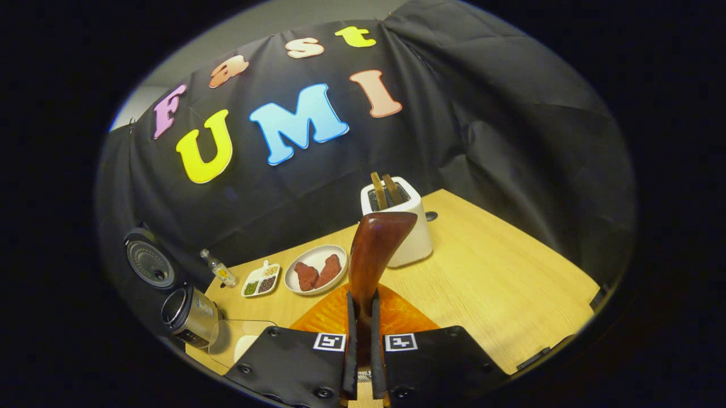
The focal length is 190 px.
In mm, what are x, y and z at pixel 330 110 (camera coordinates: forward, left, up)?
(677, 145, 481)

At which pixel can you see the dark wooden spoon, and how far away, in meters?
[371,254], 0.090 meters

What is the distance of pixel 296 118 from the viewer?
0.65m

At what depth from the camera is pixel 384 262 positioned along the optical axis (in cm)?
9.4

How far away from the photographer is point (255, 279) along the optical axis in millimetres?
504

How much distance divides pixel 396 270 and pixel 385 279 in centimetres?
3.6

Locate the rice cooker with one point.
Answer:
[184, 314]

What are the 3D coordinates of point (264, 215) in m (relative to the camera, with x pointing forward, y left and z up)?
(0.729, 0.443, -0.037)

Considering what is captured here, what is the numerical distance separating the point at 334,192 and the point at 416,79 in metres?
0.78

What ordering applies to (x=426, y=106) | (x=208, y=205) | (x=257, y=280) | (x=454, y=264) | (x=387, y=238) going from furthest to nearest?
(x=426, y=106) > (x=208, y=205) > (x=257, y=280) > (x=454, y=264) > (x=387, y=238)

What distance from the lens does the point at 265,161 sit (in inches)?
26.37

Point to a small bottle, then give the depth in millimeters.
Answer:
(221,272), 473 millimeters

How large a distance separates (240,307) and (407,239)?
1.826 feet

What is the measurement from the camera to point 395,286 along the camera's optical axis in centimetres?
34.2

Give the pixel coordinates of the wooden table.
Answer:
[510,283]

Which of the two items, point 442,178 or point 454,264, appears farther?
point 442,178

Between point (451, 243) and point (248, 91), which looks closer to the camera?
point (451, 243)

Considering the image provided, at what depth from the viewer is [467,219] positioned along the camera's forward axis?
17.48 inches

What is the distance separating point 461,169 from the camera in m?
0.78

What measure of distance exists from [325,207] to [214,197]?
0.55 metres

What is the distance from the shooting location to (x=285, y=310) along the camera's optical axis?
35.6 cm

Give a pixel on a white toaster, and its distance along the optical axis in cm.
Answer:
(415,243), 35.8 cm

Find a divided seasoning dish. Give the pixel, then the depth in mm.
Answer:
(260, 280), 490 mm
